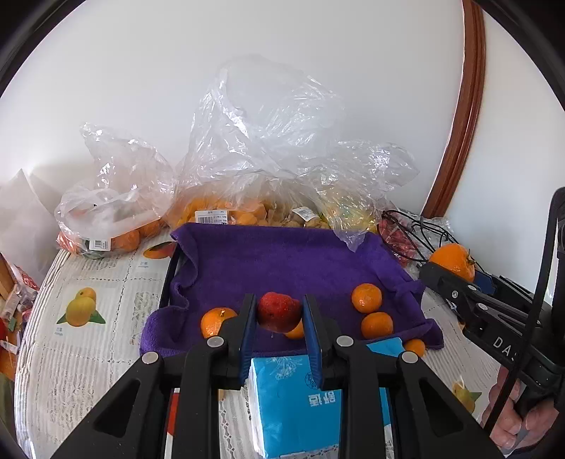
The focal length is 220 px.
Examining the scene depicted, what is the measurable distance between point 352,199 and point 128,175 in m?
0.284

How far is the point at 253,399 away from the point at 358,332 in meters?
0.160

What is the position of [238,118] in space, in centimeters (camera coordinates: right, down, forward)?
(-3.3, -10.3, 15.3)

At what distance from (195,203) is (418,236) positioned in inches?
17.79

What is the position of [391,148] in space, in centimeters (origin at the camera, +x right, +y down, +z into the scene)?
(12.4, -10.7, 20.0)

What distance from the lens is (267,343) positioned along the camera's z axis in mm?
222

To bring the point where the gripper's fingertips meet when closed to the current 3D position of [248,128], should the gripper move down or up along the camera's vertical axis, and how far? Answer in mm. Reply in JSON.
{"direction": "up", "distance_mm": 129}

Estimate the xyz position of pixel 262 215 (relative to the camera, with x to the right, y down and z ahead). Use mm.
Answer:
(-25, -48, 346)

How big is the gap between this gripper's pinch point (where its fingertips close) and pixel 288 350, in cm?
12.0

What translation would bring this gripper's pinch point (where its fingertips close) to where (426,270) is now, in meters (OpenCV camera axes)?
(0.113, -0.015, 0.006)

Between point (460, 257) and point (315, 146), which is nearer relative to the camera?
point (460, 257)

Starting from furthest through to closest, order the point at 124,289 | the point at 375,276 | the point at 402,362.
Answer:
1. the point at 375,276
2. the point at 124,289
3. the point at 402,362

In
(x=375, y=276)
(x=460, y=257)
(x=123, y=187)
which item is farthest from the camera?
(x=375, y=276)

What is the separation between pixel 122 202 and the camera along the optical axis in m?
0.208

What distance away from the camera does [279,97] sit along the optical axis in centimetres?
23.1

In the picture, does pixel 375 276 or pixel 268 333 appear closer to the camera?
pixel 268 333

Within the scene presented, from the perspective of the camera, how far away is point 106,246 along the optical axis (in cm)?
24.0

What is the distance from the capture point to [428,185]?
557 mm

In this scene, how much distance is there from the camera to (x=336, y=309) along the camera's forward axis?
273 mm

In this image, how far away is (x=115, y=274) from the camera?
0.814 feet

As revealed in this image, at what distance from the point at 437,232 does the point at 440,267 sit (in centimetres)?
43.5

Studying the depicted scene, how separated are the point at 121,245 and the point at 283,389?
0.295 meters

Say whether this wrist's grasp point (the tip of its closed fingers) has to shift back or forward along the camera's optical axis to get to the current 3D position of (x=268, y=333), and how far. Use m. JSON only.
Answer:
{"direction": "forward", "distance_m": 0.102}

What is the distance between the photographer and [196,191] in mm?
283

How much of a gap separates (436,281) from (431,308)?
0.785ft

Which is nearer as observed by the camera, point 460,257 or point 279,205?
point 460,257

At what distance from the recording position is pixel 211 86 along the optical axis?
16.4cm
